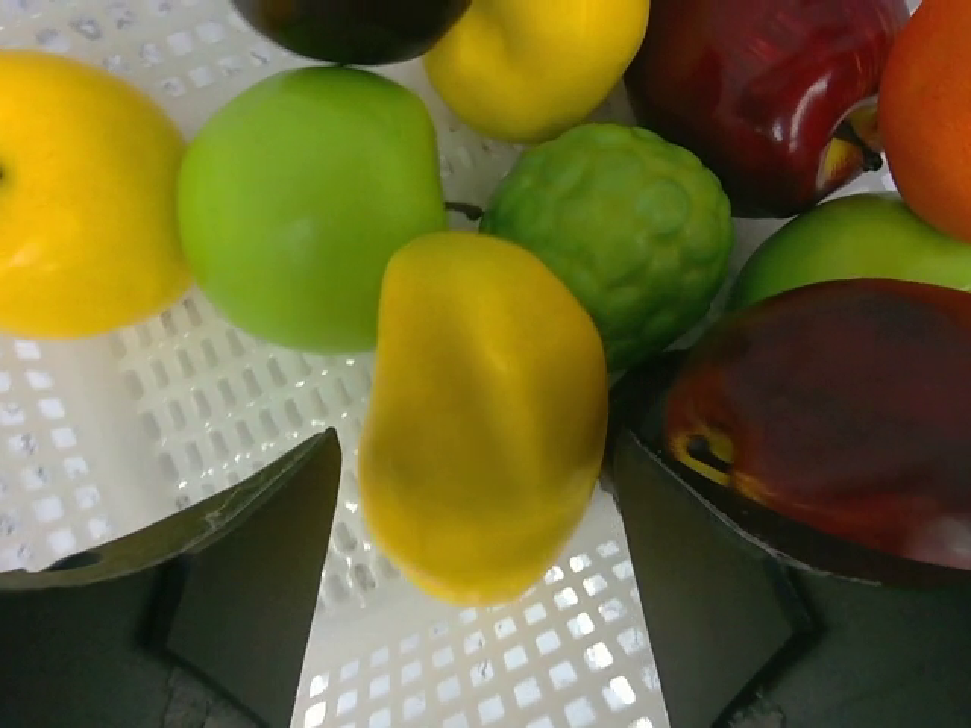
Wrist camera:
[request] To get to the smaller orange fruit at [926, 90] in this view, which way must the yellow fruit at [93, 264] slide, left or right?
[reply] Right
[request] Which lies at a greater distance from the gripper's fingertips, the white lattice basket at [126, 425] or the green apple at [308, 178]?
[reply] The white lattice basket
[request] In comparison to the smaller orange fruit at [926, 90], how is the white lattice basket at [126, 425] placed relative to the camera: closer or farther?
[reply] Farther
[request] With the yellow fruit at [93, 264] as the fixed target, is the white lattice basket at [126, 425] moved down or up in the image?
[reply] Up
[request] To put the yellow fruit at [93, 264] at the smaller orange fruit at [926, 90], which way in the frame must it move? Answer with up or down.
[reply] Up
